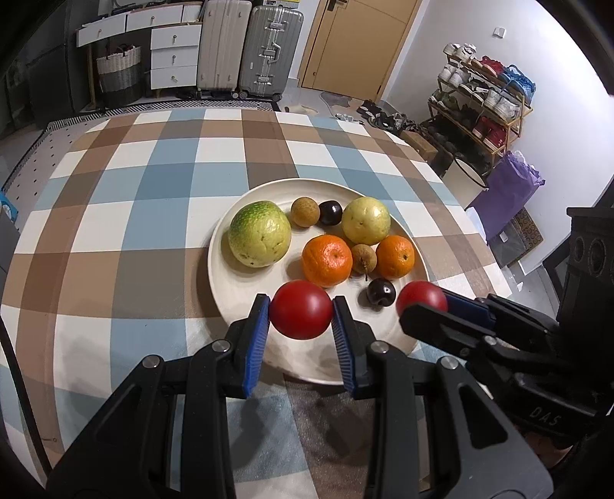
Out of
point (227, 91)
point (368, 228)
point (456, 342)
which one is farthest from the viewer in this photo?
point (227, 91)

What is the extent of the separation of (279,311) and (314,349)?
7.1cm

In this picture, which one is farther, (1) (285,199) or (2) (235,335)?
(1) (285,199)

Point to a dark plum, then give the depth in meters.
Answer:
(381,293), 0.186 meters

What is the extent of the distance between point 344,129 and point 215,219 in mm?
334

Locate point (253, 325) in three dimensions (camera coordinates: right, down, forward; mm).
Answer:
(-20, 37, 97)

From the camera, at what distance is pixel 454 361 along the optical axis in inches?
2.45

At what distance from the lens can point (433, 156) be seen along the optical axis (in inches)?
51.89

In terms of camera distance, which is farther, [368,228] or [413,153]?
[413,153]

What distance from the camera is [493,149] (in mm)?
954

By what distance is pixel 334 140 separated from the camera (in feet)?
1.258

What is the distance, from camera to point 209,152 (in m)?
0.281

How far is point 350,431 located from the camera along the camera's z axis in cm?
12.9

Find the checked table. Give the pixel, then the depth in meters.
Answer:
(154, 173), 0.235 meters

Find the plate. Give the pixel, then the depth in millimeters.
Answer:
(265,192), 224 millimeters

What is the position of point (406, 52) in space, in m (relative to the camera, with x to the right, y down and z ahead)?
(1.086, -1.913, 1.659)

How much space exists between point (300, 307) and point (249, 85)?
1.728 meters

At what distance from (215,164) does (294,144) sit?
0.131 metres

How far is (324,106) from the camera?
1700mm

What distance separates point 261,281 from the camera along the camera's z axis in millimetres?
187
